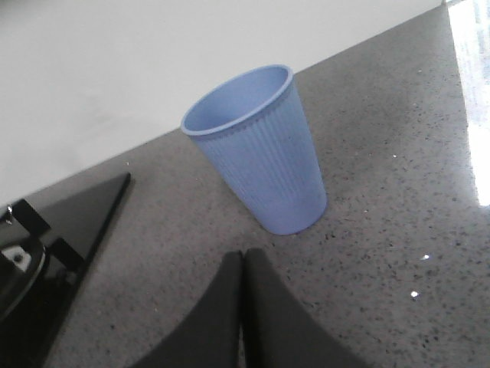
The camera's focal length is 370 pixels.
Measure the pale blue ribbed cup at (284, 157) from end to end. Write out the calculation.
Real span: about 12.1 cm
Edge pixels: (223, 84), (325, 206)
Apparent span = sqrt((325 - 223)^2 + (206 - 84)^2) = 159 px
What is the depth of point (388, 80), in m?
0.409
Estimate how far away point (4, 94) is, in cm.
56.0
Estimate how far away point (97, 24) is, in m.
0.515
